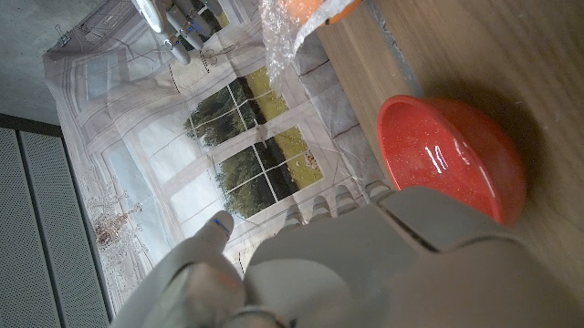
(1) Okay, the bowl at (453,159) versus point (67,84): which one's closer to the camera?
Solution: The bowl at (453,159).
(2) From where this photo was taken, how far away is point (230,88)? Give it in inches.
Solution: 21.9 inches.
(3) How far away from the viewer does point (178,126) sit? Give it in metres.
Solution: 0.542 metres.
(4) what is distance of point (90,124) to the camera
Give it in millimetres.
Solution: 603 millimetres.
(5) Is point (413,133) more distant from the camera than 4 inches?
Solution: Yes.
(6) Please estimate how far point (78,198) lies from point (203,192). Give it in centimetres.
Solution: 123.5 centimetres.
